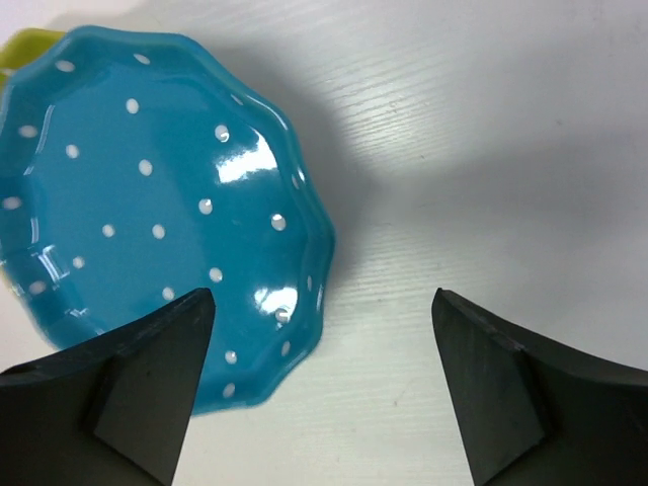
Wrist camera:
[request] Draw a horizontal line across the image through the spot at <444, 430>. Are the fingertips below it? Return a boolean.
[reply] False.
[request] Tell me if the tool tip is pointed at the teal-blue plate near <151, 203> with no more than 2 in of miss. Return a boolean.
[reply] False
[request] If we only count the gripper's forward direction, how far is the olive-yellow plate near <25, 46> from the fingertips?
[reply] ~121 mm.
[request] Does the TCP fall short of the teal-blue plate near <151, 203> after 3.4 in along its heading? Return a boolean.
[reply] False
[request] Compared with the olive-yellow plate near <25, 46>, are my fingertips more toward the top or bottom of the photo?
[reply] Bottom.
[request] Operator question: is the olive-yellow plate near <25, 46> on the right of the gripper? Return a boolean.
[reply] False
